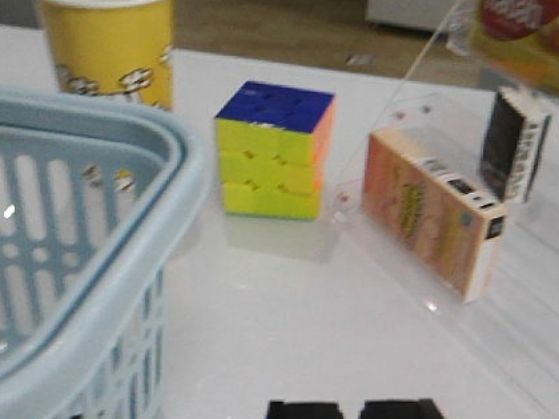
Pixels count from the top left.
### Panning a tight window horizontally from the colour cube at (273, 128) toward the yellow popcorn cup at (108, 19): is that a pan to the right or left?
Left

### With image x growing to the right, if the target is the colour cube at (273, 128) and the gripper is at the yellow popcorn cup at (108, 19), is the error (target x minus gripper x) negative or positive?
Positive

### In a top-to-bottom list of what's in the photo, would the yellow popcorn cup at (108, 19) be placed after the colour cube at (273, 128)?
No

